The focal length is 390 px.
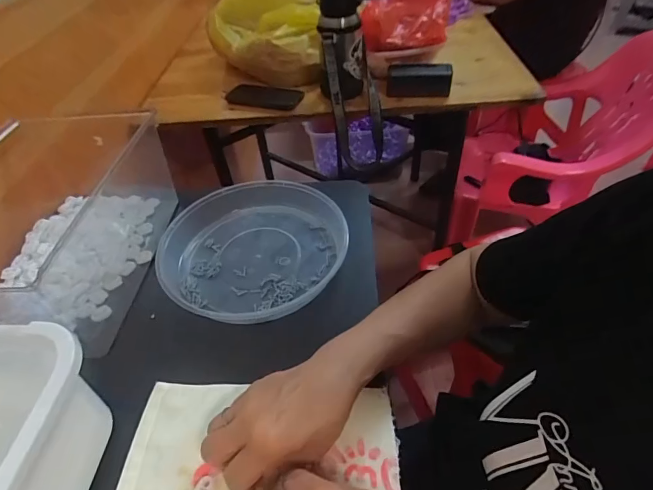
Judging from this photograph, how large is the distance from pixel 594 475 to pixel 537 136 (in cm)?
208.5

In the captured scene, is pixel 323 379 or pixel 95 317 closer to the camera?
pixel 323 379

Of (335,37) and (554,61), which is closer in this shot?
(335,37)

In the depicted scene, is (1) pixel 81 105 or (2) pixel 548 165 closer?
(1) pixel 81 105

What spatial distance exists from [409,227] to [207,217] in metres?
1.19

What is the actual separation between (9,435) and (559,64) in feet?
6.16

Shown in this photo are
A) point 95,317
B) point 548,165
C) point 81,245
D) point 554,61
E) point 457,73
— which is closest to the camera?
point 95,317

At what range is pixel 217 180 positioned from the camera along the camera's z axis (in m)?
1.25

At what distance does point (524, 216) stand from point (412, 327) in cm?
102.8

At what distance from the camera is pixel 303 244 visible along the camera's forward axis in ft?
1.76

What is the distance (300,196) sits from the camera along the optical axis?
1.884ft

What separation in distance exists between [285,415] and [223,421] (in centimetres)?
6.4

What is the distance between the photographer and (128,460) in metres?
0.36

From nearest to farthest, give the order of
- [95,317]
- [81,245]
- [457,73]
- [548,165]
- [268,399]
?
[268,399] < [95,317] < [81,245] < [457,73] < [548,165]

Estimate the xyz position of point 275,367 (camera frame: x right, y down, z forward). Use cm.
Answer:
(-6.2, 14.7, 47.3)

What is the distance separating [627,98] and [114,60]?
1.39 meters

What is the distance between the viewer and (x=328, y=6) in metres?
0.74

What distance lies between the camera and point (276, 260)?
20.25 inches

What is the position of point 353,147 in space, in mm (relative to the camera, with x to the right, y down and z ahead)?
(130, -467, 1887)

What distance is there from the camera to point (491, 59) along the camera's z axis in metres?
0.94

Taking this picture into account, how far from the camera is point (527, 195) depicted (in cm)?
119.3

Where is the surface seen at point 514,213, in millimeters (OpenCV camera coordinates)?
(584, -97, 1227)

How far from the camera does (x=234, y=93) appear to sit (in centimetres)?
93.5
